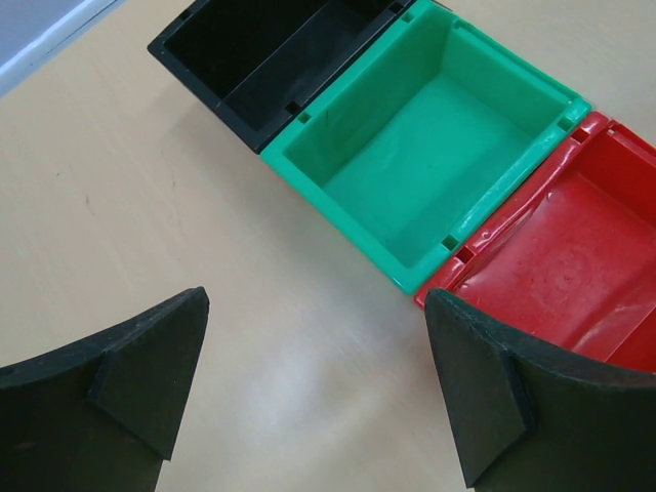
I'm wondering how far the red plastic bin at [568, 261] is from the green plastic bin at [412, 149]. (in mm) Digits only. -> 132
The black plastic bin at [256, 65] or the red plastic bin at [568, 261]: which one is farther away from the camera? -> black plastic bin
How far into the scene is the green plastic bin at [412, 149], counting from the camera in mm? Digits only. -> 299
